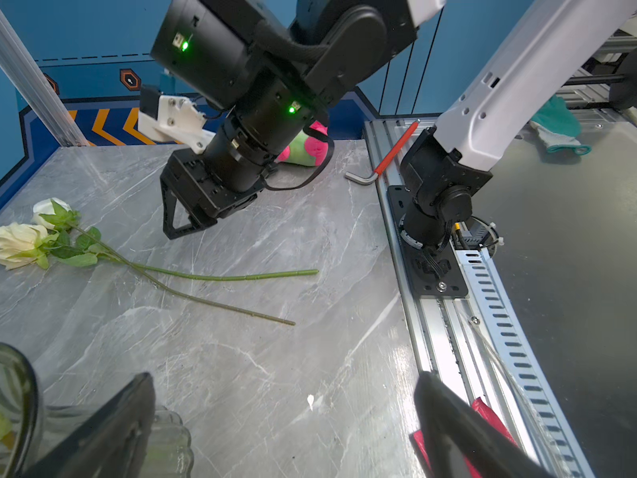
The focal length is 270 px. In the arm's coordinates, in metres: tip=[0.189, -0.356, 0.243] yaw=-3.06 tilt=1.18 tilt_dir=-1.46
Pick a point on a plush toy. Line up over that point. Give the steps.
Plush toy: at (307, 150)
Going straight down, the gripper lands at: (300, 448)
Error right in the image: about 0.031 m
Error up in the image: about 0.396 m
Image right, in the arm's axes = (cos(yaw), sin(yaw)) = (cos(-3.06), sin(-3.06)) = (-0.997, -0.082)
Image up, in the arm's axes = (-sin(yaw), cos(yaw)) = (0.082, -0.997)
Move = error right * image right + error up * image up = 0.031 * (-0.997, -0.082) + 0.396 * (0.082, -0.997) = (0.002, -0.397) m
Target = tip + move = (0.189, -0.356) + (0.002, -0.397) = (0.191, -0.753) m
Length of the move = sqrt(0.002^2 + (-0.397)^2) = 0.397 m
Lined up to begin with (within 0.02 m)? 0.397 >= 0.02, so no
